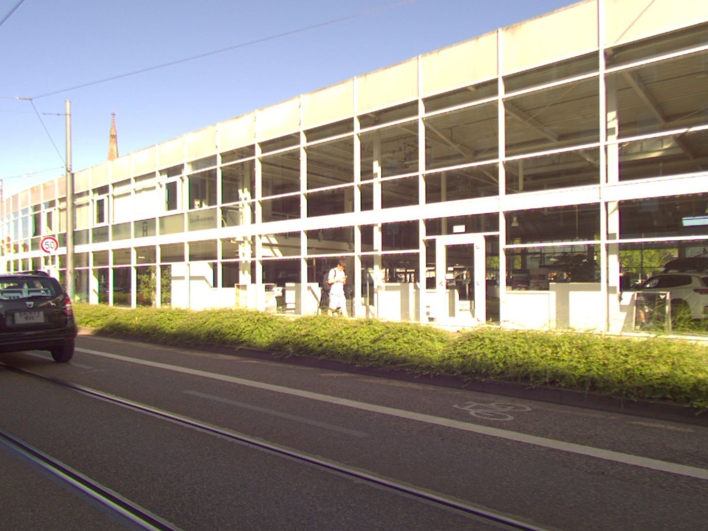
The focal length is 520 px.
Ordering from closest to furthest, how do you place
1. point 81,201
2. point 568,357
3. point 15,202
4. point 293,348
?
1. point 568,357
2. point 293,348
3. point 81,201
4. point 15,202

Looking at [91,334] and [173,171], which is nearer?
[91,334]

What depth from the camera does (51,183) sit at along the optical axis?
1145 inches

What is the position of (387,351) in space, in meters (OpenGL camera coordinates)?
(0.52, -1.33, -8.30)

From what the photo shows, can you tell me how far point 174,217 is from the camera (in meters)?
20.9

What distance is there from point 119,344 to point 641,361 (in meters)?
10.8

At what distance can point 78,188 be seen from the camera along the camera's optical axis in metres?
26.8

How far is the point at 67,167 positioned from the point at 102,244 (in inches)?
200

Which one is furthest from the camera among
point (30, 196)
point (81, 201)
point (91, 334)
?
point (30, 196)

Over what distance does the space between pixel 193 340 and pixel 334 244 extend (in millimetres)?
12873

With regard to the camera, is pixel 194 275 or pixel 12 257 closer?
pixel 194 275

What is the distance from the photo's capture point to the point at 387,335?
8.62 meters

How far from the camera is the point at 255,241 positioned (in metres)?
20.1

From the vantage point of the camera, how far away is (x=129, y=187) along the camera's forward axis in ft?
78.0

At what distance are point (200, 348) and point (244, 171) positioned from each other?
10152mm

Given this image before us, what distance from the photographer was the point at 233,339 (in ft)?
35.5

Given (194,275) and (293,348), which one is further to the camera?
(194,275)

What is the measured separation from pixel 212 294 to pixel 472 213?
11554 mm

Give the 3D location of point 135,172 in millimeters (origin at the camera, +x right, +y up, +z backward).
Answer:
(-9933, 4081, -23134)

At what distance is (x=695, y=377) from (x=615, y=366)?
0.81m

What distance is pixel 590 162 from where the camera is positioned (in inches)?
903

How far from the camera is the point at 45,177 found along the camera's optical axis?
25889 millimetres

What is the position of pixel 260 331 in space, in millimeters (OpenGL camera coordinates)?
(-1943, -1324, -10610)
